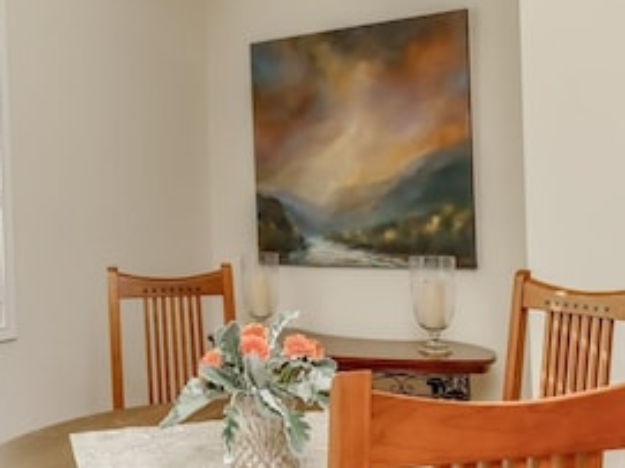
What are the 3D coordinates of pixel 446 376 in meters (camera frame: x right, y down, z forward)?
(0.51, 0.56, 3.16)

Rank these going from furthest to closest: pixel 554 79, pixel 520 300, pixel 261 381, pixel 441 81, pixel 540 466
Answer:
pixel 441 81 > pixel 554 79 > pixel 520 300 > pixel 261 381 > pixel 540 466

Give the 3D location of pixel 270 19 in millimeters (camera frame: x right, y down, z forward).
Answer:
(-222, -1040, 4046)

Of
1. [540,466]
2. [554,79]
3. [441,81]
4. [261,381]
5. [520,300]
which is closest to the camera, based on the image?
[540,466]

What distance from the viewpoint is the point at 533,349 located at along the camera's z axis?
9.35 feet

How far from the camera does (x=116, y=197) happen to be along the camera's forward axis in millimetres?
3435

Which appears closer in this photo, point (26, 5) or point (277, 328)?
point (277, 328)

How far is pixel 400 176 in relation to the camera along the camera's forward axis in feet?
12.1

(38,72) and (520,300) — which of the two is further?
(38,72)

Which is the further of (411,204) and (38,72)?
(411,204)

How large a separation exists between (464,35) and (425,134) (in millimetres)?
426

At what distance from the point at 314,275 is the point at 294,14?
126 centimetres

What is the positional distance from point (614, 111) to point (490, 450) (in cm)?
213

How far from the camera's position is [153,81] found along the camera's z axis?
374 cm

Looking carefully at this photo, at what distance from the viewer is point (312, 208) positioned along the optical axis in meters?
3.86

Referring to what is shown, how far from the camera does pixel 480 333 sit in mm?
3565

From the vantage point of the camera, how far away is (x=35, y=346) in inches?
115

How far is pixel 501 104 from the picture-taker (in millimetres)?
3551

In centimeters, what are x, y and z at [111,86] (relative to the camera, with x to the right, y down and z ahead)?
(-88, -64, 345)

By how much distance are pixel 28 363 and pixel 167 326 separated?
690 millimetres

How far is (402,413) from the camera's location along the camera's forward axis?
2.38ft

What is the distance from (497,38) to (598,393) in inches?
117

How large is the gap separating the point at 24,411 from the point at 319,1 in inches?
92.1
